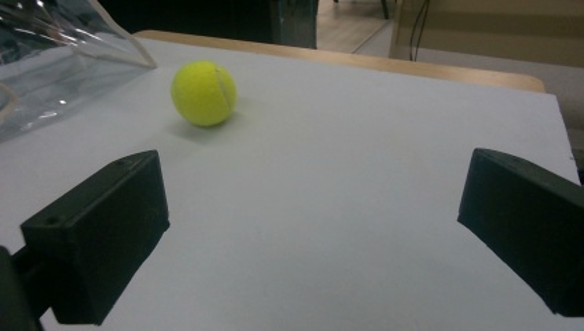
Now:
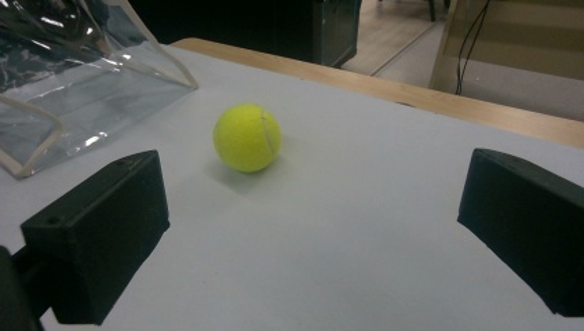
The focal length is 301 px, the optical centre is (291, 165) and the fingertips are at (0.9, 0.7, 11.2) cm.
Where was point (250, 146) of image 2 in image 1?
[206, 95]
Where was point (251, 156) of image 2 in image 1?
[208, 105]
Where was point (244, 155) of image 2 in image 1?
[201, 104]
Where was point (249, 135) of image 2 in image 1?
[205, 85]
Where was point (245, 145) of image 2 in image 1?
[201, 95]
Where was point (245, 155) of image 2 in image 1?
[202, 104]
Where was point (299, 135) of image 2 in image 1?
[256, 96]
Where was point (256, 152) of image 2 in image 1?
[212, 101]
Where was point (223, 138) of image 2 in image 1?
[180, 90]
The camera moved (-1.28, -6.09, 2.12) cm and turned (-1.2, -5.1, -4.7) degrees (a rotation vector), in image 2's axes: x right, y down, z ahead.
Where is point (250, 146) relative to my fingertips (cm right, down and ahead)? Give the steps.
Same point in image 1: (206, 95)
Lens distortion: small
Without the rotation = (206, 95) rotated by (1.2, 5.1, 4.7) degrees = (240, 84)
Shift in y = 84 - 146 = -62 px
Pixels from centre = 84 - 165 = -81 px
Depth = (focal length × move down - pixels from centre × move ahead) / shift = (301 × (-6.09) - (-81) × 2.12) / (-62) = (-1833.09 - (-171.72)) / (-62) = -1661.37 / (-62) = 26.8 cm
Right of the camera = (x - centre x) × depth / focal length = (250 - 291) × 26.8 / 301 = -3.7 cm
Down from the camera = (y - centre y) × depth / focal length = (146 - 165) × 26.8 / 301 = -1.7 cm
From the fingertips = (right, down, depth) - fingertips = (-3.7, -1.7, 26.8) - (0.9, 0.7, 11.2) = (-4.6, -2.4, 15.6) cm
Would closing now pinch that exact spot? no
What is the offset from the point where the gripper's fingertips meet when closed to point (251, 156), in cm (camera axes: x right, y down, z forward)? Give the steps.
Same point in image 1: (208, 105)
Lens distortion: small
Without the rotation = (208, 105) rotated by (1.2, 5.1, 4.7) degrees = (241, 94)
Shift in y = 94 - 156 = -62 px
Pixels from centre = 94 - 165 = -71 px
Depth = (focal length × move down - pixels from centre × move ahead) / shift = (301 × (-6.09) - (-71) × 2.12) / (-62) = (-1833.09 - (-150.52)) / (-62) = -1682.57 / (-62) = 27.1 cm
Right of the camera = (x - centre x) × depth / focal length = (251 - 291) × 27.1 / 301 = -3.6 cm
Down from the camera = (y - centre y) × depth / focal length = (156 - 165) × 27.1 / 301 = -0.8 cm
From the fingertips = (right, down, depth) - fingertips = (-3.6, -0.8, 27.1) - (0.9, 0.7, 11.2) = (-4.5, -1.5, 15.9) cm
Would closing now pinch that exact spot? no
